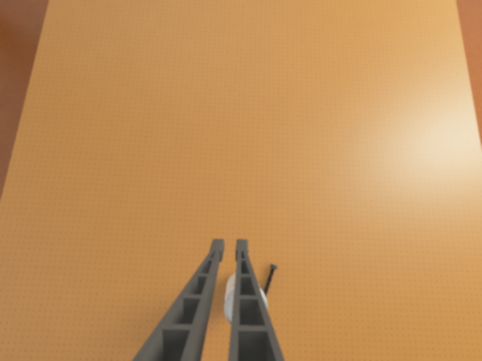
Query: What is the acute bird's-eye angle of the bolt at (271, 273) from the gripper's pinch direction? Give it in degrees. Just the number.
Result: 70
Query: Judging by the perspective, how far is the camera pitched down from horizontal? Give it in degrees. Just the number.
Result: 77
